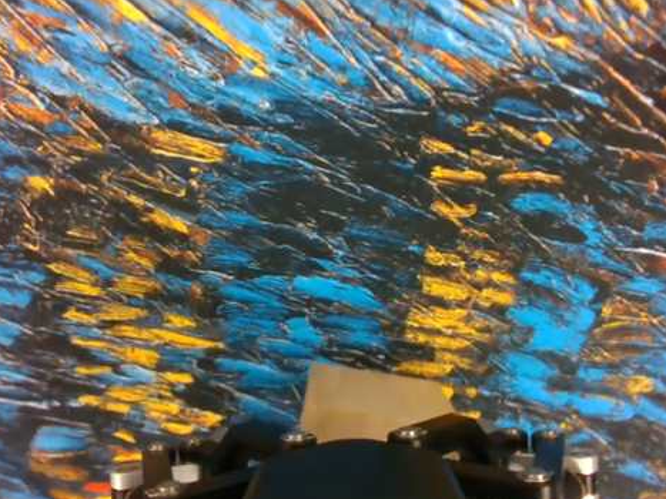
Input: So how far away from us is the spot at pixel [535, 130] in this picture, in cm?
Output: Approximately 28.0 cm.
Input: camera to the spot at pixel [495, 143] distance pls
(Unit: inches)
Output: Approximately 11.0 in.
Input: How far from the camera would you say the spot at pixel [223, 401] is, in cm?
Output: Approximately 28.5 cm.
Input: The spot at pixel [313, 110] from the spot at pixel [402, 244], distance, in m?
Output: Approximately 0.070 m.
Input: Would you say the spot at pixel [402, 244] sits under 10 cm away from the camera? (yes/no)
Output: No.
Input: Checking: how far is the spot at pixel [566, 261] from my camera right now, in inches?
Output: Approximately 11.1 in.
